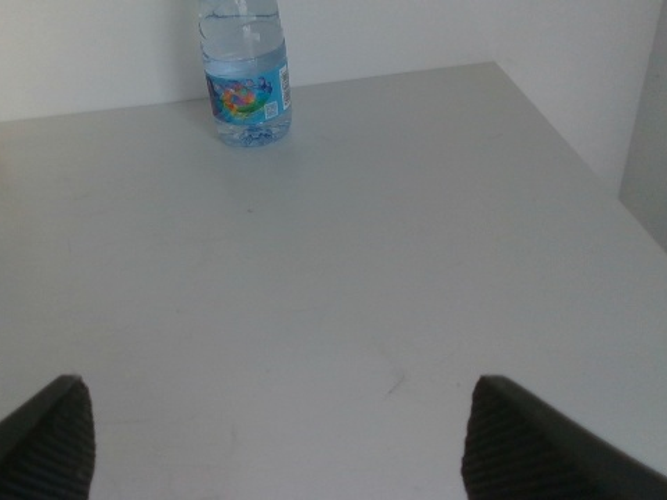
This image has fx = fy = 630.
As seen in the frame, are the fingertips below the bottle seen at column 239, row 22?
Yes.
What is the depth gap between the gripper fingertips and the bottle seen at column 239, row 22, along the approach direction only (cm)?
39.4 centimeters.
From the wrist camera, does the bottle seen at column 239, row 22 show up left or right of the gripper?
Left.
